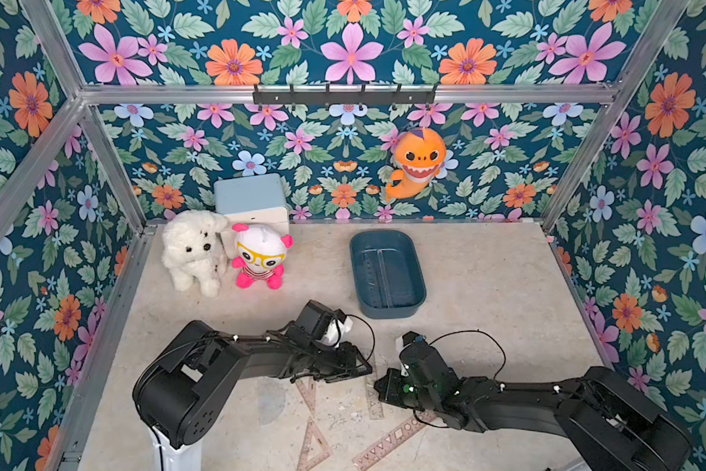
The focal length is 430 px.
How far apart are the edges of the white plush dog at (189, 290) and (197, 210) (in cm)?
21.8
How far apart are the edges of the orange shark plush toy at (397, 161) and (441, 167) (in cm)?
10.5
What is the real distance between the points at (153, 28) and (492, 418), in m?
0.94
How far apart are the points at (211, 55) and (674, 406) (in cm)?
116.9
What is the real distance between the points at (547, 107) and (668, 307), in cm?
49.9
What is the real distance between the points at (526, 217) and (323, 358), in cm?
80.0
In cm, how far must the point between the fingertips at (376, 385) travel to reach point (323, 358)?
16.4
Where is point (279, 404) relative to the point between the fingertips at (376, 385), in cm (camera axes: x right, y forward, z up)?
-20.6, -1.9, -3.5
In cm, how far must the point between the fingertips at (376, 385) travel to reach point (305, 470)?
22.2
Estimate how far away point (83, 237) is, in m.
1.02
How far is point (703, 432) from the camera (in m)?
0.77
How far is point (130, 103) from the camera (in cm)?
98.8
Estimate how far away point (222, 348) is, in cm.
56.1
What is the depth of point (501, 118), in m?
1.02
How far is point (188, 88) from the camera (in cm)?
95.7
